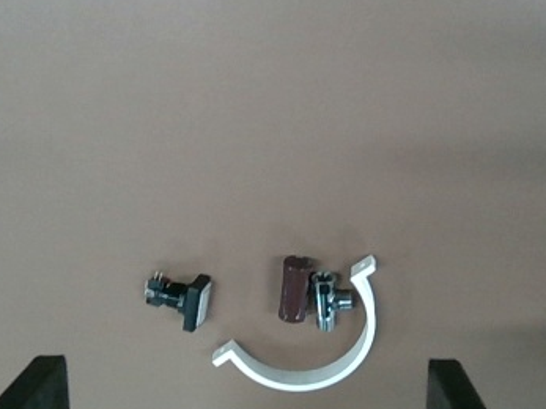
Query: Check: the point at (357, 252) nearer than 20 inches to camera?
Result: Nope.
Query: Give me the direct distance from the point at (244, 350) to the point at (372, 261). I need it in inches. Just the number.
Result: 6.8
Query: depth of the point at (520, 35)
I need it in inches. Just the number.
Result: 20.7
